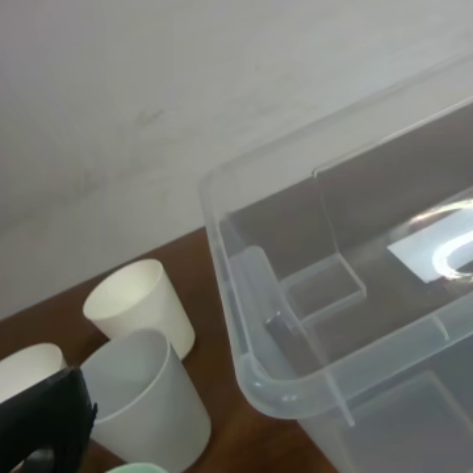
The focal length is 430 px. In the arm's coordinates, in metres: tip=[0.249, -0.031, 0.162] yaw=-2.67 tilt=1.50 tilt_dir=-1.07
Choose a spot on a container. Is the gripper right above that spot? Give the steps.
Container: pixel (469, 263)
Going straight down, the gripper lands: below the image
Gap right in the image ≈ 0.091 m
Gap up in the image ≈ 0.232 m
Image right, in the arm's axes = (cos(yaw), sin(yaw)) = (cos(-2.67), sin(-2.67)) = (-0.891, -0.454)
Image up, in the arm's axes = (-sin(yaw), cos(yaw)) = (0.454, -0.891)
Move = gap right · image right + gap up · image up = 0.091 · (-0.891, -0.454) + 0.232 · (0.454, -0.891) = (0.024, -0.248) m
Goal = tip + move = (0.249, -0.031) + (0.024, -0.248) = (0.273, -0.279) m
Distance to move = √(0.024² + (-0.248)²) = 0.249 m
Lined up (within 0.02 m)? 0.249 ≥ 0.02, so no
